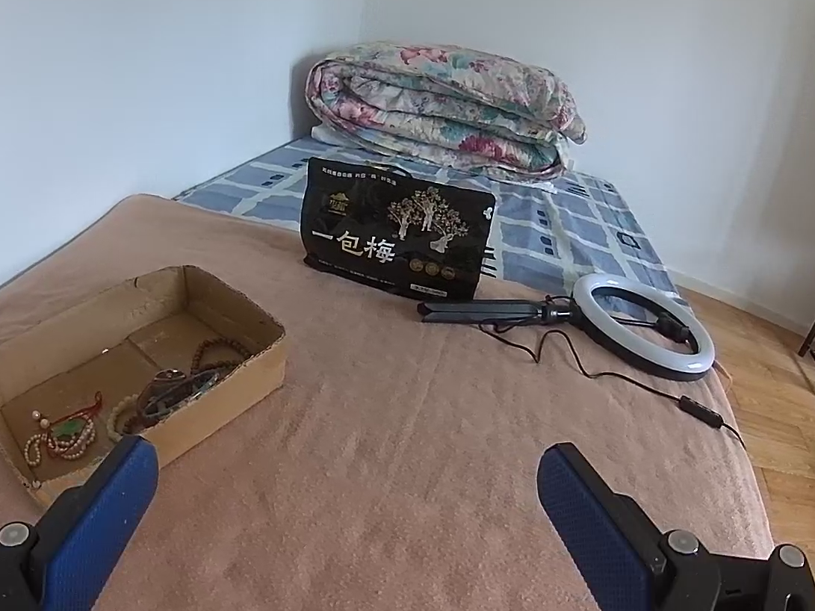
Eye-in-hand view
Which image half, right or left, should the arm drop a lid in so it shares a side with the part of the box at <109, 344>?
Left
Where, left or right, would the box at <109, 344> be in a left-right mirrored copy of the picture?
Right
